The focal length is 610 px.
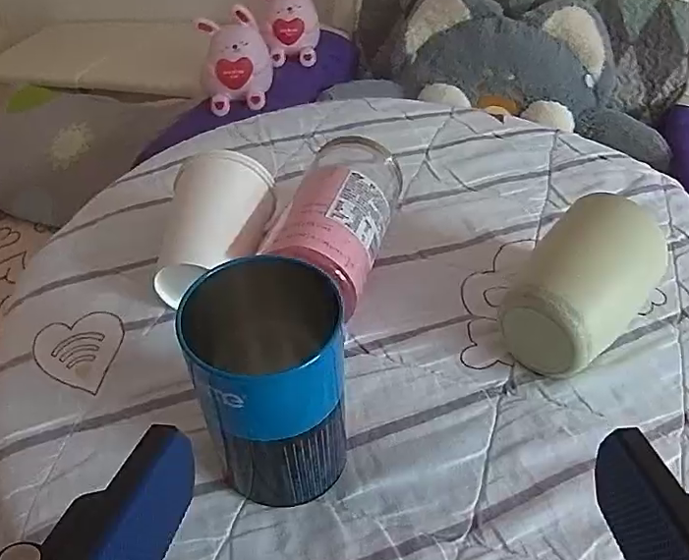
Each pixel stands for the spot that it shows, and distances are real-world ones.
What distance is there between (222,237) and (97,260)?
12.2 centimetres

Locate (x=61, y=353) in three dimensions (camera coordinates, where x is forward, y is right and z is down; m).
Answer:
(0.352, -0.179, 0.046)

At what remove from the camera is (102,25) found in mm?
1638

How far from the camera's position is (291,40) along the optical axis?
1.020 m

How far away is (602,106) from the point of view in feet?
3.187

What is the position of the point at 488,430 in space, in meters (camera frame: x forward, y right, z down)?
(0.311, 0.076, 0.081)

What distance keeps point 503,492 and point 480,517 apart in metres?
0.019

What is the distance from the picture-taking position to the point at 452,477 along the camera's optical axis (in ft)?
0.950

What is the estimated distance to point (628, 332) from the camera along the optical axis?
1.174 ft

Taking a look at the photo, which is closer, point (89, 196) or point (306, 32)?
point (306, 32)

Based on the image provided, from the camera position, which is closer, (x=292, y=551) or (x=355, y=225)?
(x=292, y=551)

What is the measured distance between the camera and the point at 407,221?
1.484ft

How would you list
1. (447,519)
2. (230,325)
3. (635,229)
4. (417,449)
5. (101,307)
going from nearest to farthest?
(230,325), (447,519), (417,449), (635,229), (101,307)

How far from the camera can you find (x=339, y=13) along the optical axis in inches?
45.81

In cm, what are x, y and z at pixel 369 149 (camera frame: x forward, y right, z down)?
(41.5, 1.6, -9.0)

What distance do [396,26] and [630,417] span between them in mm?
990

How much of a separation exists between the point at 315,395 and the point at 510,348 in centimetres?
15.6

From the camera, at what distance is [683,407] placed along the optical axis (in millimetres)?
312

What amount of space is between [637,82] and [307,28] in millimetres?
620

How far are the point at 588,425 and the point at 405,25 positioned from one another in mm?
943

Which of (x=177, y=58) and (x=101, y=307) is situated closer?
(x=101, y=307)

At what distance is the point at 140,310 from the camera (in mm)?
380

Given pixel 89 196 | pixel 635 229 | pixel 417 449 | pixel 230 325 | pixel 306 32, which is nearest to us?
pixel 230 325
